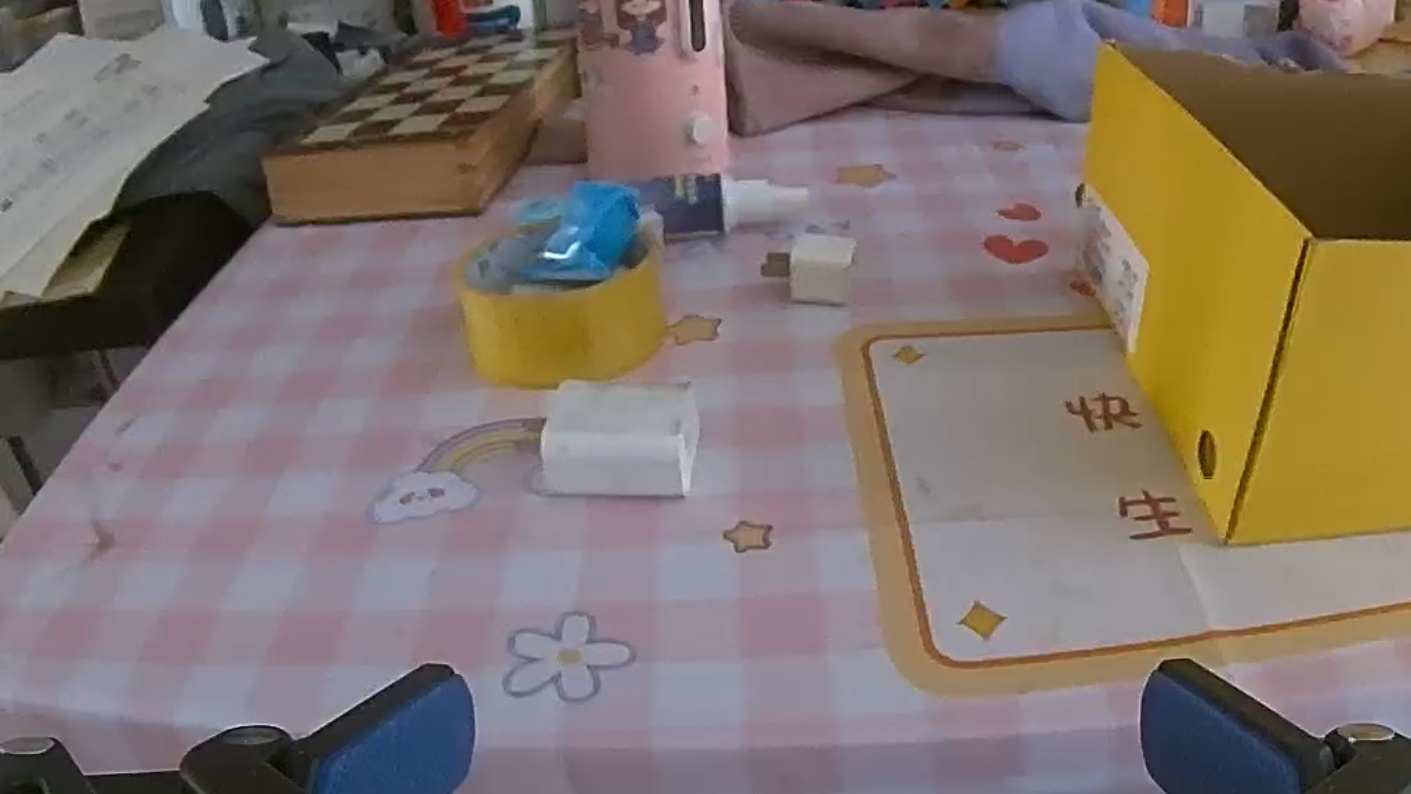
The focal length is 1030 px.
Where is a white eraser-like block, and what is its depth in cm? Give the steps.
Position in the image: (610, 438)
Opposite edges: (541, 438), (697, 440)
Span in the image = √((697 - 541)² + (440 - 438)²) = 156 px
Real span ≈ 5.6 cm
Depth = focal length × real span / span in the image = 1030 × 5.6 / 156 = 37.0 cm
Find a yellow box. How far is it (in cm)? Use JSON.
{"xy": [1385, 301], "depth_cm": 28.2}
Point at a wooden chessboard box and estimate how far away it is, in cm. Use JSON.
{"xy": [434, 133], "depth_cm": 56.4}
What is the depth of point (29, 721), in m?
0.278
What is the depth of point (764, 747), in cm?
27.9
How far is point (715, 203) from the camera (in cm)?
52.5
